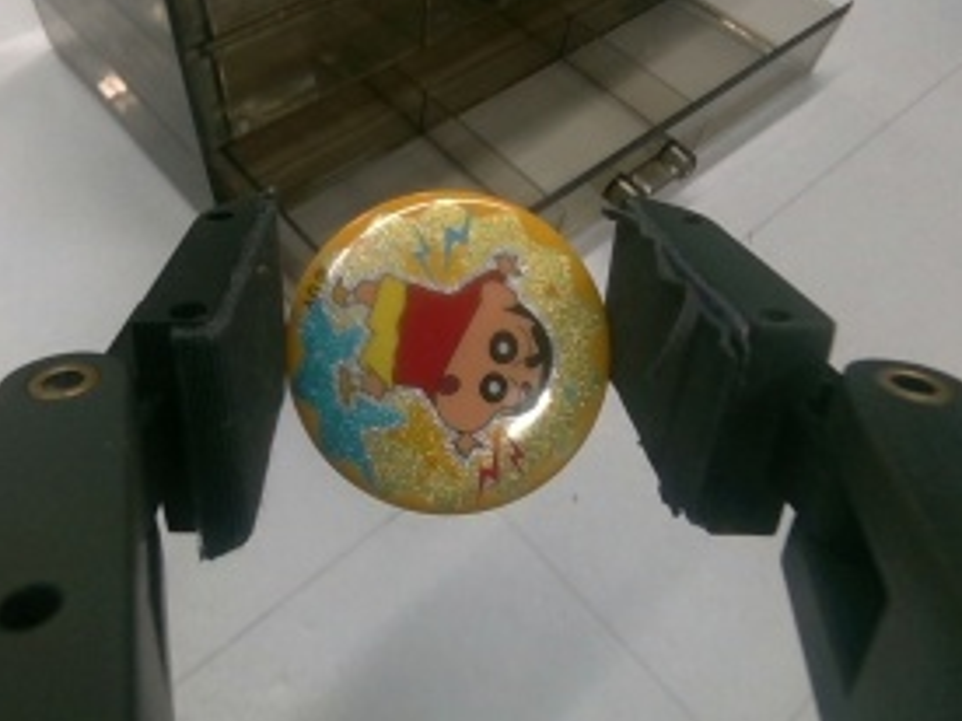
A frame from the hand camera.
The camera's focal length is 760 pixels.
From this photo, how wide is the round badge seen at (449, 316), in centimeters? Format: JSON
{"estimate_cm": 4.2}
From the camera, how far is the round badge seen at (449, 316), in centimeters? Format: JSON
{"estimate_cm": 9.7}
